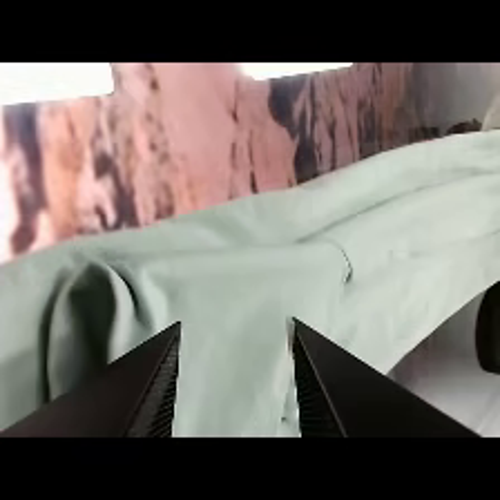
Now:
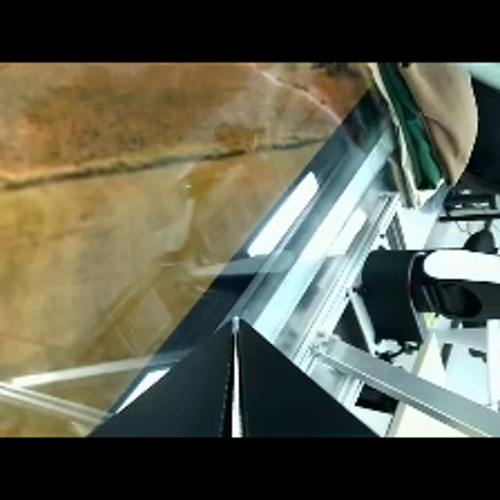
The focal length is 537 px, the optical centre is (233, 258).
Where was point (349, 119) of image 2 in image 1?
out of view
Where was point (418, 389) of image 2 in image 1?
out of view
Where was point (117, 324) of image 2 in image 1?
out of view
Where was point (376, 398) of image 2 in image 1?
out of view
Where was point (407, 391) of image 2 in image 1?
out of view
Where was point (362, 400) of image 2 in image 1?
out of view
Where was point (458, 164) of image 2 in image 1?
out of view
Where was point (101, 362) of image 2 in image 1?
out of view
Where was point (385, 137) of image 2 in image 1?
out of view
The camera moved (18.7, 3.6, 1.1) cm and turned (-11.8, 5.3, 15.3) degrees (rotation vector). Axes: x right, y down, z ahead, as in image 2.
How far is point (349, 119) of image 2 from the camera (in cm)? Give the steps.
Same point in image 1: out of view, so can't triangulate
Depth ≈ 80.5 cm
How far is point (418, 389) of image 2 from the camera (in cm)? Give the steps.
Same point in image 1: out of view, so can't triangulate
Depth ≈ 57.3 cm
